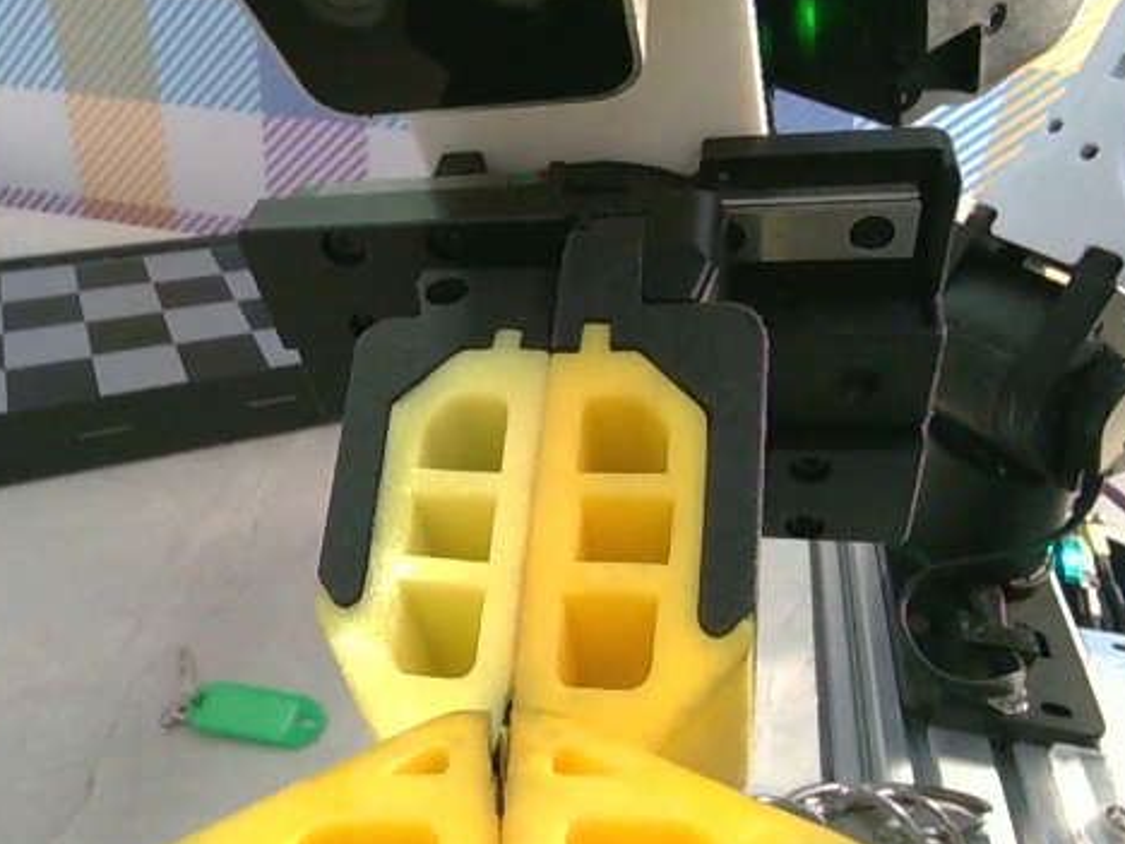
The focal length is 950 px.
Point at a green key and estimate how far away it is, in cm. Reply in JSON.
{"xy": [248, 717], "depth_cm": 32.8}
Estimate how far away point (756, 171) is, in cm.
13.1
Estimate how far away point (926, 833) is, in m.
0.300
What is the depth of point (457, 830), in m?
0.069
